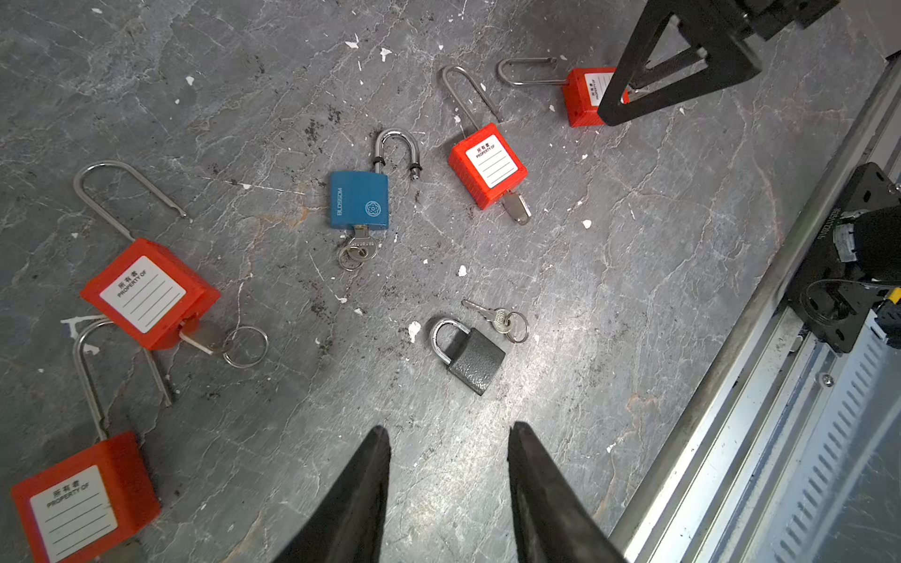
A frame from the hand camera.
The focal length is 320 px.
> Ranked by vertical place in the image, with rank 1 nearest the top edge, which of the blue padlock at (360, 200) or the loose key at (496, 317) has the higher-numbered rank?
the loose key
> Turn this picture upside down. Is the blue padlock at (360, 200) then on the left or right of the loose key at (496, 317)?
right
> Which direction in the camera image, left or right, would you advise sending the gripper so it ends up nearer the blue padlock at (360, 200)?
left
